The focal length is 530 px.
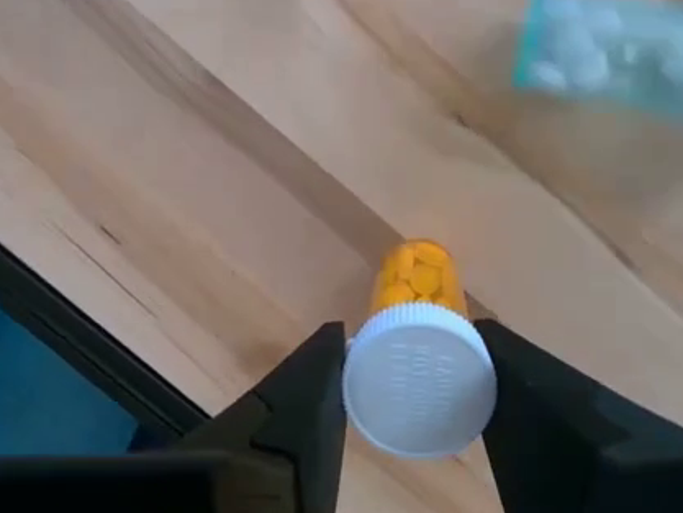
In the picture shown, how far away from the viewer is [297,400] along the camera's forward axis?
71 millimetres

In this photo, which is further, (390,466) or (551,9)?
(390,466)

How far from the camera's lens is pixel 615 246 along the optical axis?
145 mm

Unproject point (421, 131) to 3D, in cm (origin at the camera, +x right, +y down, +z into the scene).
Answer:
(2.2, -3.4, 14.5)

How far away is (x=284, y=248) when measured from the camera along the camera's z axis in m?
0.164

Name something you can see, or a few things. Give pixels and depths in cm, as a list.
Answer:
- white-capped orange pill bottle [416, 351]: 8.6 cm
- pale green bottle [673, 63]: 12.0 cm

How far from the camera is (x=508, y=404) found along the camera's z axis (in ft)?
0.270

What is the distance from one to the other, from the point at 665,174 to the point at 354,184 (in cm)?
8.4

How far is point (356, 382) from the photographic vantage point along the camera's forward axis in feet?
0.288

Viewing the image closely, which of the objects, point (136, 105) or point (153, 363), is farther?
point (153, 363)

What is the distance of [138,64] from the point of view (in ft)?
0.505

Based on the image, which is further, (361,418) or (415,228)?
(415,228)

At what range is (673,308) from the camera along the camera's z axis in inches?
5.79

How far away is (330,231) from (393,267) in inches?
1.15

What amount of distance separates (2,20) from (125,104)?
43 mm

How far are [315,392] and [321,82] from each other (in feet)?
0.320

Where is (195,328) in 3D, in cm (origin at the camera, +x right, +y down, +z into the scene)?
(-4.9, 2.4, 18.0)

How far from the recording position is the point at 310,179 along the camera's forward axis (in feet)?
0.509
